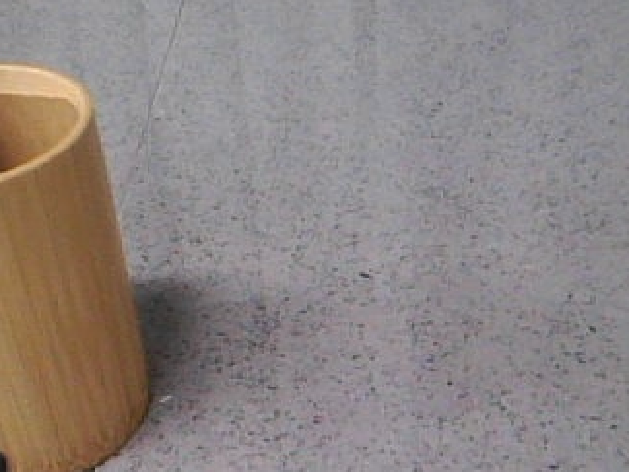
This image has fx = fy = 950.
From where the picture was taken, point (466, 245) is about 44.8 cm away.
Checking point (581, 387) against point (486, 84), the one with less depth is point (581, 387).
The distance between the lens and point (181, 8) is 68.2 cm.
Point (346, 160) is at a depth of 51.3 cm.
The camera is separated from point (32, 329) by 30.7 cm.
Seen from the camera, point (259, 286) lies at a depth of 43.3 cm.
